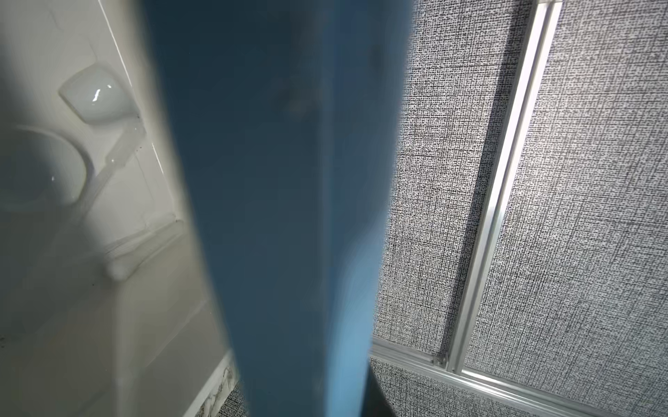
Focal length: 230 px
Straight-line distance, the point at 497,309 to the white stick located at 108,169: 73 cm.
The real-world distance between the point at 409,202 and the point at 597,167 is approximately 31 cm.
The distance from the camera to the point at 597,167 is 40 cm.
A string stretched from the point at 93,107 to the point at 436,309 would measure 70 cm.
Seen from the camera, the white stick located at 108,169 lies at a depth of 25 cm.
